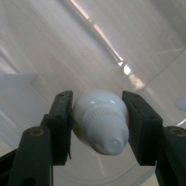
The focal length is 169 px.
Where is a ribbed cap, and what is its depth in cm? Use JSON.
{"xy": [101, 121], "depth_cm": 7.4}
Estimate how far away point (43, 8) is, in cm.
17.9
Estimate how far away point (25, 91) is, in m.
0.193
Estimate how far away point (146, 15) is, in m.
0.182
